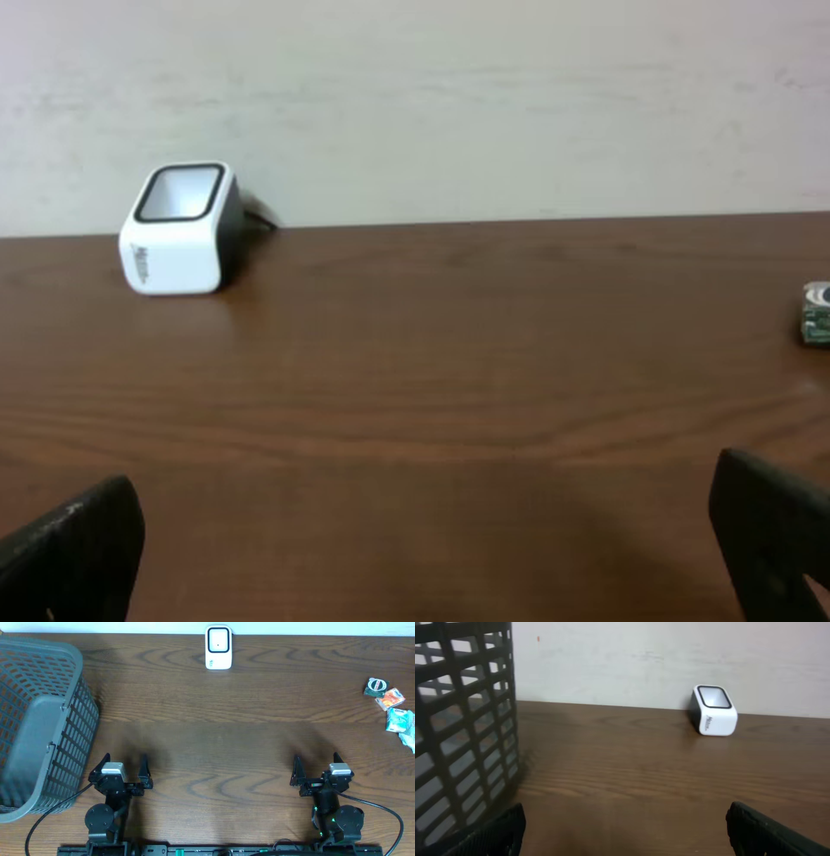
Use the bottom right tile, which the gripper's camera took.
(1) The pale wall at (641, 654) is how far from the camera?
Solution: I'd estimate 0.550 m.
(2) Pixel (670, 713) is how far from the camera?
Solution: I'd estimate 0.605 m.
(3) Pixel (633, 641) is how far from the camera?
Solution: I'd estimate 0.532 m.
(4) Pixel (437, 775) is how far from the camera?
Solution: I'd estimate 0.167 m.
(5) Pixel (520, 817) is how far from the camera?
Solution: I'd estimate 0.095 m.
(6) Pixel (551, 676) is how far from the camera?
Solution: I'd estimate 0.576 m.
